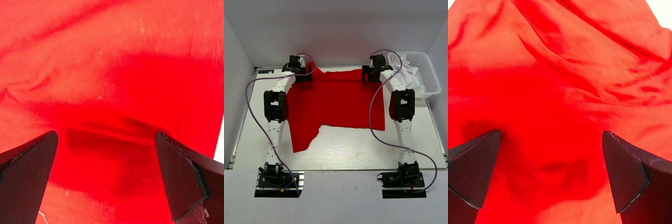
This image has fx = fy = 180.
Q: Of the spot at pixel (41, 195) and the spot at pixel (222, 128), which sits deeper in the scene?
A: The spot at pixel (222, 128), it's more distant.
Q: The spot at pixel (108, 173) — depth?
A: Approximately 6.6in.
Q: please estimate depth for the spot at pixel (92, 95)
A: 6.0in, roughly.
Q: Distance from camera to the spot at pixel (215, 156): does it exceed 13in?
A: no
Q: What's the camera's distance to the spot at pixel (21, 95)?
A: It's about 6.4in away.
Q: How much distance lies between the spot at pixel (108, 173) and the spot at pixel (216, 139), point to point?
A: The distance is about 3.8in.
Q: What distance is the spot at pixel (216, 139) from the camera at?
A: Its depth is about 5.9in.
